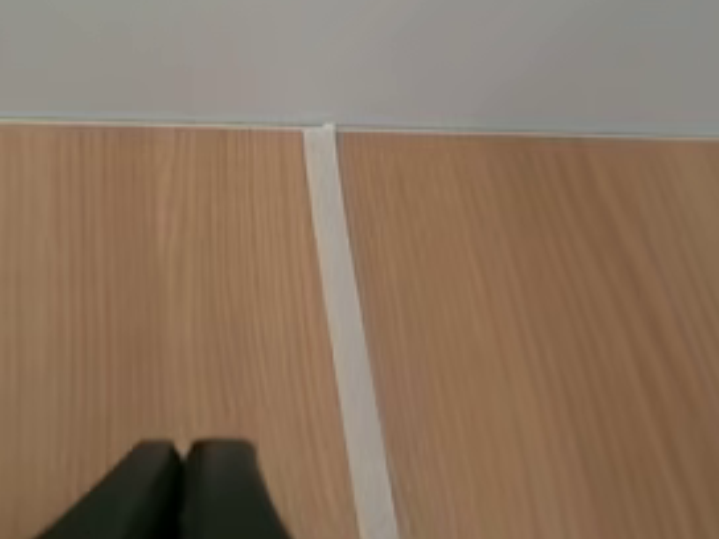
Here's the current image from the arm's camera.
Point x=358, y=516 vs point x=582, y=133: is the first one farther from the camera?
no
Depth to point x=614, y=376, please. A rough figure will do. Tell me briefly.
36cm, roughly.
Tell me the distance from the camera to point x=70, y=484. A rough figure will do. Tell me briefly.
Close to 30cm.
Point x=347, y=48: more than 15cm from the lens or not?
yes
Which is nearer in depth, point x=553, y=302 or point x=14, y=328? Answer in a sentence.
Pretty sure it's point x=14, y=328.
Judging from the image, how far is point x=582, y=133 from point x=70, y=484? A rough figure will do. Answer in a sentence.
It comes to 24cm.
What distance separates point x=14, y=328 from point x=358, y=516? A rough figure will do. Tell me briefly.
Close to 12cm.
